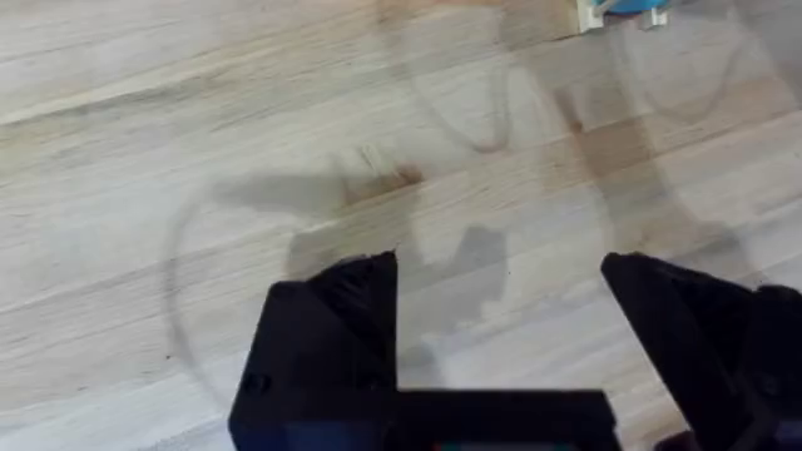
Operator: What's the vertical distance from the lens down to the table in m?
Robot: 0.402 m.
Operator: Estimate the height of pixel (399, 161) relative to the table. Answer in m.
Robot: 0.000 m.
